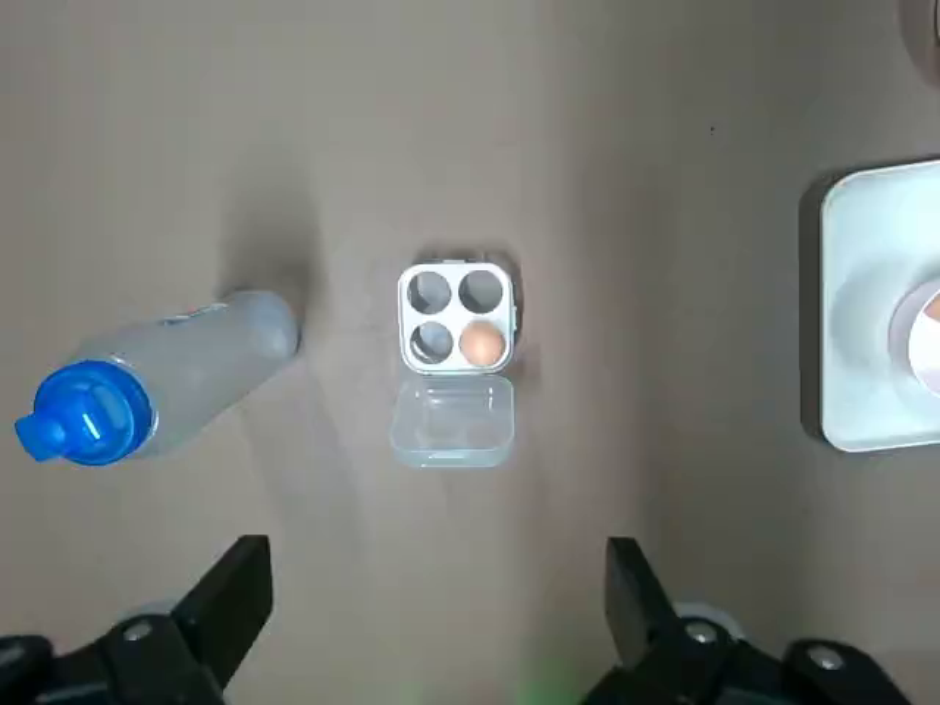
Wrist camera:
Depth-wise, along the approach, the egg carton at x=454, y=316 lies in front of the fingers by 378 mm.
